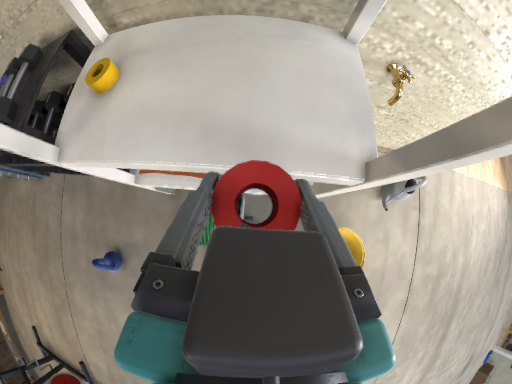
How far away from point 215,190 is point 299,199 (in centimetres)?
6.1

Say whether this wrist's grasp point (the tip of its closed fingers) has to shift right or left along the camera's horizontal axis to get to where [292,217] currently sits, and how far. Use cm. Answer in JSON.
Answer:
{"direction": "right", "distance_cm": 2.6}

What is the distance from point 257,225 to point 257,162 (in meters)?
0.050

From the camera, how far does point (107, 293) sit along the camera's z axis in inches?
37.61

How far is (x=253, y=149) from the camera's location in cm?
27.3

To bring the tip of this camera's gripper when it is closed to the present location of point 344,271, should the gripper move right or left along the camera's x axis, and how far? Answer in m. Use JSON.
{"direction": "right", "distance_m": 0.038}

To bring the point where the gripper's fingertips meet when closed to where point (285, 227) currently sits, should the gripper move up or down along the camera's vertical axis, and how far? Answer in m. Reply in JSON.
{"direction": "down", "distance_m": 0.032}

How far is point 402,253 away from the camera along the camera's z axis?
1.080 metres

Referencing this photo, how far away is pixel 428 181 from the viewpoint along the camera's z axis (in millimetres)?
1146

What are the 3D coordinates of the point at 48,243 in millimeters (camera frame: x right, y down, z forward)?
(-1761, 437, 946)

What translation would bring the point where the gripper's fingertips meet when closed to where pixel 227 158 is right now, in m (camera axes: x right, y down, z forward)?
(-0.041, -0.040, 0.101)

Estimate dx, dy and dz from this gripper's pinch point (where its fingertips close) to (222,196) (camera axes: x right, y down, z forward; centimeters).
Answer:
(-2.5, 1.0, -3.0)

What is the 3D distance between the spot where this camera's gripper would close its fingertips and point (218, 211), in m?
0.046

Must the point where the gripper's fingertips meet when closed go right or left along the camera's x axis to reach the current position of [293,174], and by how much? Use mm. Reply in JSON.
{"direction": "right", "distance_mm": 52}

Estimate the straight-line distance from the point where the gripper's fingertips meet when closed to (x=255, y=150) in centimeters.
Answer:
11.6

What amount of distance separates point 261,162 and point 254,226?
4.8 cm

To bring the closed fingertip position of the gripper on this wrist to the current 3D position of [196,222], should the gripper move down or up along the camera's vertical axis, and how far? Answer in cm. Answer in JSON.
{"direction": "down", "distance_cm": 2.3}

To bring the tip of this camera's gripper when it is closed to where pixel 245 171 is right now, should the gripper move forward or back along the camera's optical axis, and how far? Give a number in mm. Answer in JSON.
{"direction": "back", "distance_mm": 27}

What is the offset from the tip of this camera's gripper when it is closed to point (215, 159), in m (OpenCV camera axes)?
(-0.058, -0.039, 0.100)

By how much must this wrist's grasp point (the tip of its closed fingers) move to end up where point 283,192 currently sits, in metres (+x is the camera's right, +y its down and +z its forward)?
(0.019, 0.007, -0.027)
